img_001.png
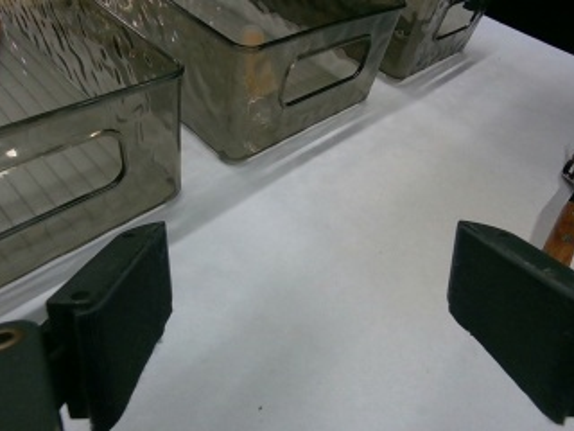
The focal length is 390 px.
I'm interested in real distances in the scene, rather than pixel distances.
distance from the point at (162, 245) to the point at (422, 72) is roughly 357 millimetres
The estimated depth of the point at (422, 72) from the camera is 377 millimetres.
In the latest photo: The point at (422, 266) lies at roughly 218 millimetres from the camera.
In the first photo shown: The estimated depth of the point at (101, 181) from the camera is 210 millimetres.
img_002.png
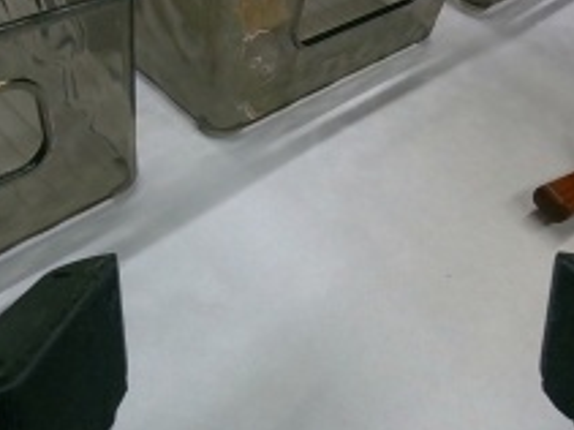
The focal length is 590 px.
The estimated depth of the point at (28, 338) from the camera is 70 millimetres.
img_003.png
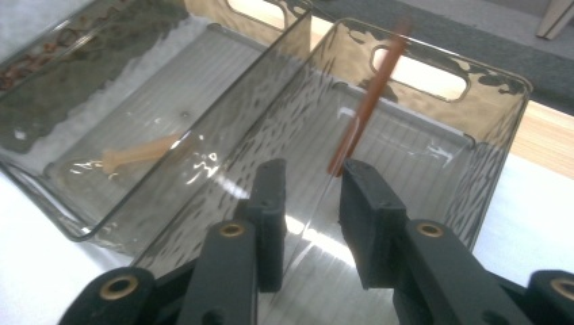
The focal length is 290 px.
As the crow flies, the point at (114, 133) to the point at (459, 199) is 325 millimetres.
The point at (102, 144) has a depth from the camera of 295 millimetres.
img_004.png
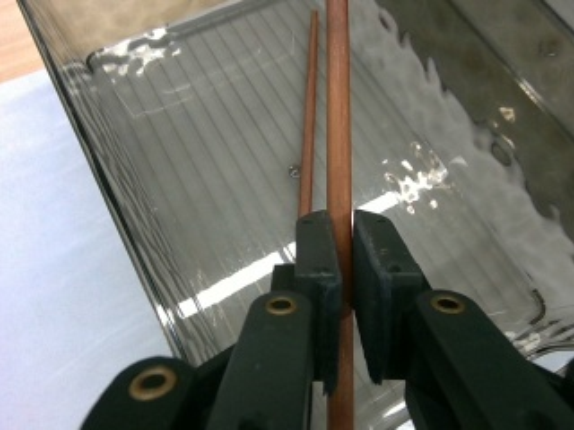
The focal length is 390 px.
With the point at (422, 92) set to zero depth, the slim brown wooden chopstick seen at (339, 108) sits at -111 millimetres.
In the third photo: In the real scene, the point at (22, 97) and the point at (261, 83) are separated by 198 millimetres, point to point.
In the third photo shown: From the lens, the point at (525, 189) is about 252 millimetres away.
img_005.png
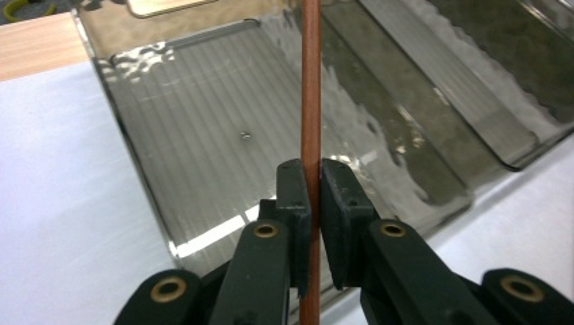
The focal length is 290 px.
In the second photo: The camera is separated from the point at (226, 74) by 215 millimetres.
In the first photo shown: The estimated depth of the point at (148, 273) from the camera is 84 millimetres.
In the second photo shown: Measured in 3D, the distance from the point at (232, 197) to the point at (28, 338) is 150 millimetres.
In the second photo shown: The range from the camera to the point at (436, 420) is 173 millimetres.
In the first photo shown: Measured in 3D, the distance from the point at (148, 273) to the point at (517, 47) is 543 millimetres.
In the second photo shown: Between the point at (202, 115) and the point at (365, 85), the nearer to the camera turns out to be the point at (202, 115).
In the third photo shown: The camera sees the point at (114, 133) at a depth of 301 millimetres.
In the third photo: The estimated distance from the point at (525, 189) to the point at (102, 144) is 398 millimetres.
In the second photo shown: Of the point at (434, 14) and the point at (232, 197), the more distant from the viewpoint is the point at (434, 14).
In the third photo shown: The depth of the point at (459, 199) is 223 millimetres.
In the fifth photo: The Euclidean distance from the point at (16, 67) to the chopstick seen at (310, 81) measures 297 millimetres.
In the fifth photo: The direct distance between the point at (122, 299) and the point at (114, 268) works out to 20 millimetres.
